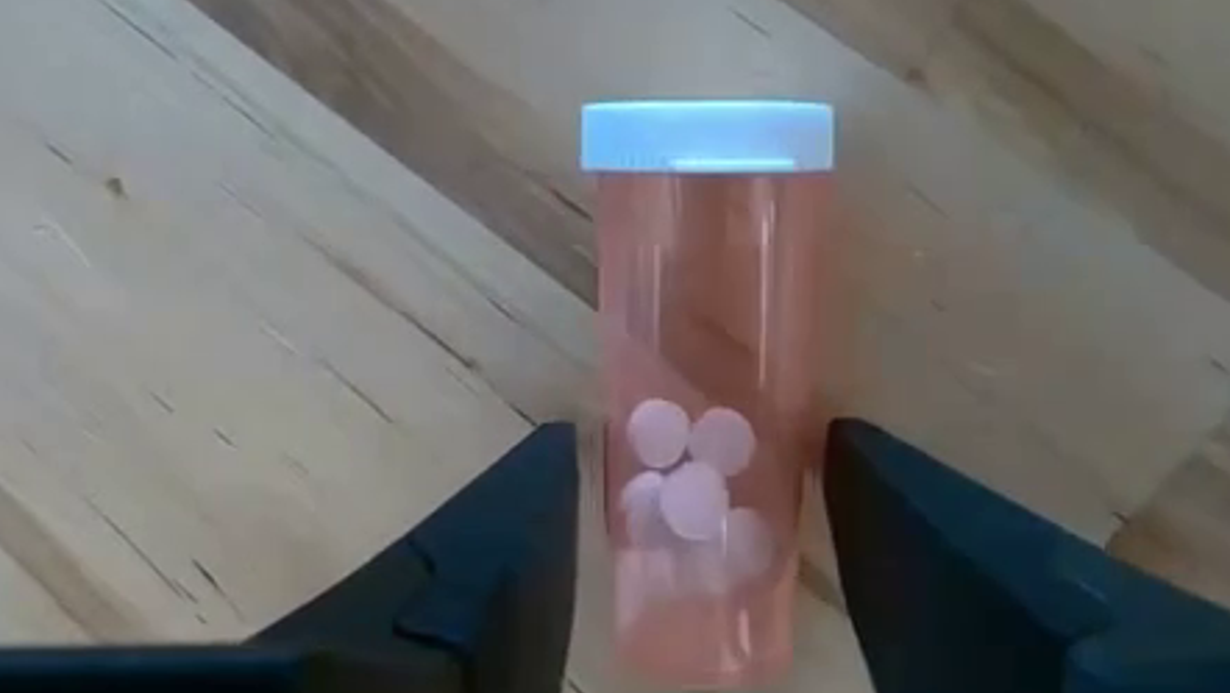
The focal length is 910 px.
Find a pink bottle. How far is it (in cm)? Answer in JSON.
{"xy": [699, 399], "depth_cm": 10.0}
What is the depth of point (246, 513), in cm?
13.5
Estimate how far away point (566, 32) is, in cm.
11.2
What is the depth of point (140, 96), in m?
0.13
